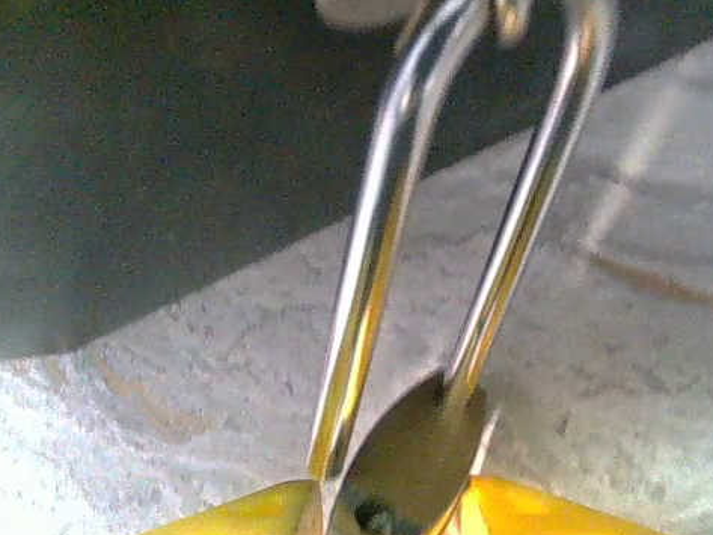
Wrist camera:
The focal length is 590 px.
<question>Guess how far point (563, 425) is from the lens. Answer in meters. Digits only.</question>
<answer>0.088</answer>
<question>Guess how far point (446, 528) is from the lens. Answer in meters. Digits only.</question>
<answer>0.078</answer>
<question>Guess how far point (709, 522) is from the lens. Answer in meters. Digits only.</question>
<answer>0.080</answer>
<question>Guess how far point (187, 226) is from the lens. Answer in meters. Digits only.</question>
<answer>0.089</answer>
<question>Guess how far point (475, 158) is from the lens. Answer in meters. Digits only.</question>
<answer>0.096</answer>
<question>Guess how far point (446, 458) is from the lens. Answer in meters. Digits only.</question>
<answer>0.077</answer>
